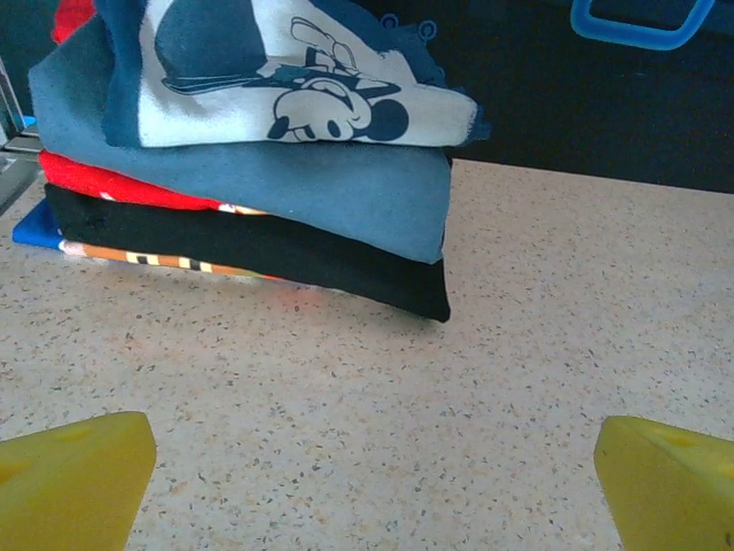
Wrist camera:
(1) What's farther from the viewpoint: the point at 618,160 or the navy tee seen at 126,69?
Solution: point at 618,160
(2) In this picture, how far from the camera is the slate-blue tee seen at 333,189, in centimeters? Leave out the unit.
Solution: 24.8
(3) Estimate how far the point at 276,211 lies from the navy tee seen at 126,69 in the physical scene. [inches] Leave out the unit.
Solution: 3.8
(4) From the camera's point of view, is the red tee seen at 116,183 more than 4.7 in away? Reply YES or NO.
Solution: YES
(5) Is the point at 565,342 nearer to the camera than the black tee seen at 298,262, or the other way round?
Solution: black tee seen at 298,262
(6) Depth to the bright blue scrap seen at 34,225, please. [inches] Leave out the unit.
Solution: 11.9
